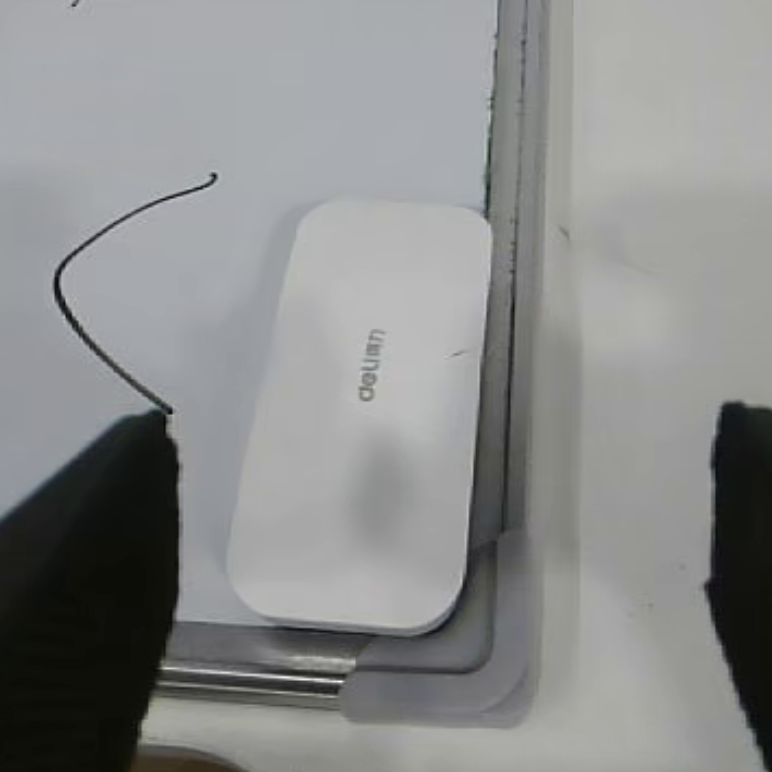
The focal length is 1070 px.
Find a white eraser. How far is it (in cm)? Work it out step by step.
Pixel: (365, 413)
Endpoints: (257, 405), (476, 424)
Size in the image = √((476 - 257)² + (424 - 405)²) = 220 px
Real size ≈ 5.9 cm
Distance = focal length × real size / size in the image = 1070 × 5.9 / 220 = 28.7 cm
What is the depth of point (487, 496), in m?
0.299
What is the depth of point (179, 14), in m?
0.423
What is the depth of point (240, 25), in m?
0.419
